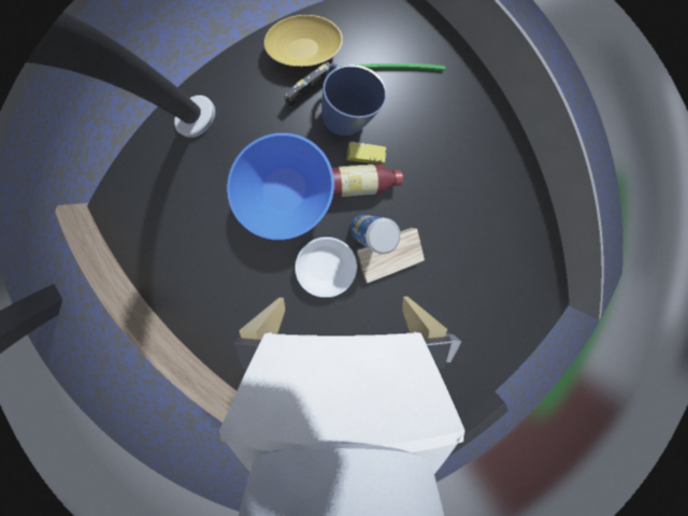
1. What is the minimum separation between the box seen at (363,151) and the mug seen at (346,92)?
1.7 cm
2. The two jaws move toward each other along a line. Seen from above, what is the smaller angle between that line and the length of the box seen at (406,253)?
18°
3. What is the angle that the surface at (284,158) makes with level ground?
60°
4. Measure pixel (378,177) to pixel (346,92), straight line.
18.8 cm
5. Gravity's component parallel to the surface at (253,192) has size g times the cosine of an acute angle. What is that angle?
30°
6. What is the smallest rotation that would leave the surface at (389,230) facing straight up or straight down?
1°
